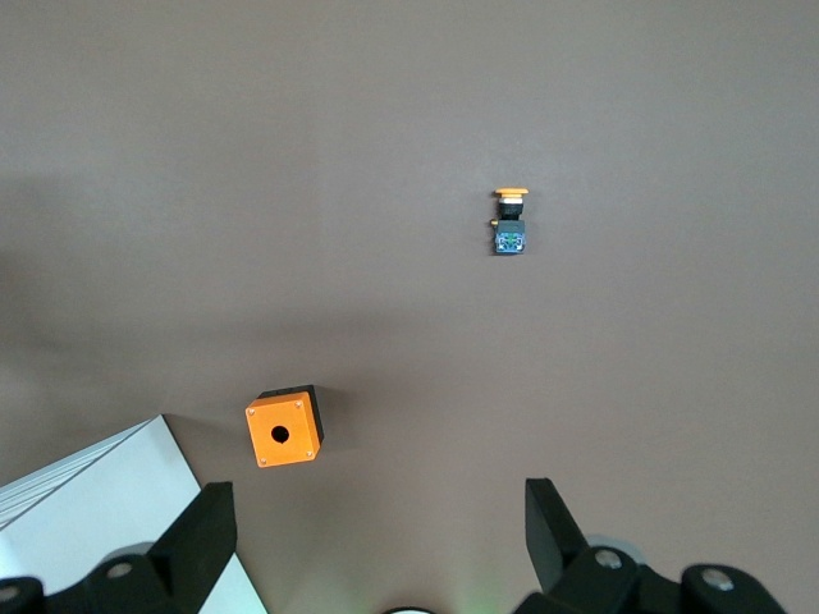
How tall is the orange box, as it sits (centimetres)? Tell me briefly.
As it sits, the orange box is 6.2 cm tall.

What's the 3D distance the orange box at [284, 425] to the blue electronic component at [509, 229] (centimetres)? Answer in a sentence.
From the orange box at [284, 425] to the blue electronic component at [509, 229] it is 35.7 cm.

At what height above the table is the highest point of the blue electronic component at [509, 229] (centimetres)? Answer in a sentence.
Measured up from the table, the highest point of the blue electronic component at [509, 229] is at 2.8 cm.

